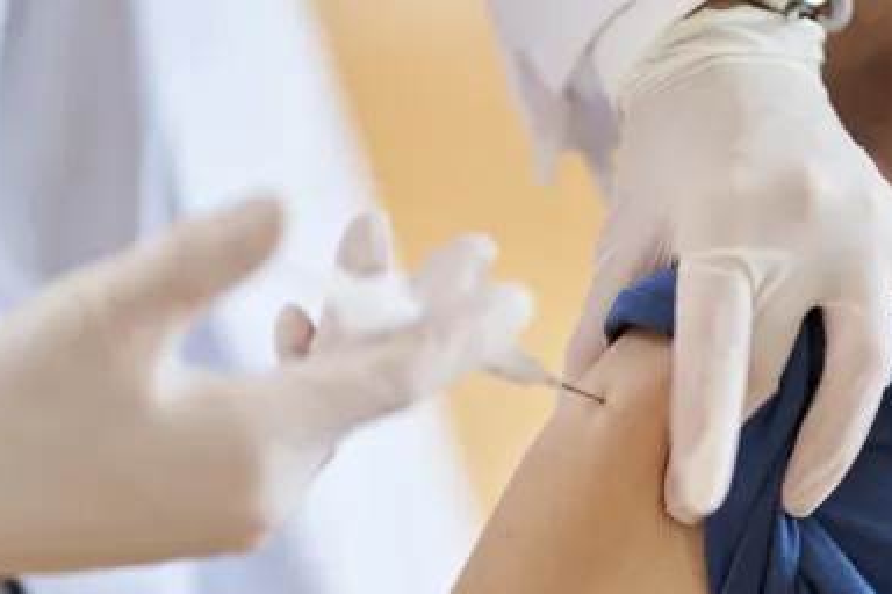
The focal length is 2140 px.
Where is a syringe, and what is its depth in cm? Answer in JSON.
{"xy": [405, 309], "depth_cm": 58.5}
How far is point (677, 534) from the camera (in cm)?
65.5
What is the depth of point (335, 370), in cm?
55.1
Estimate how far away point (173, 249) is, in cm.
52.0
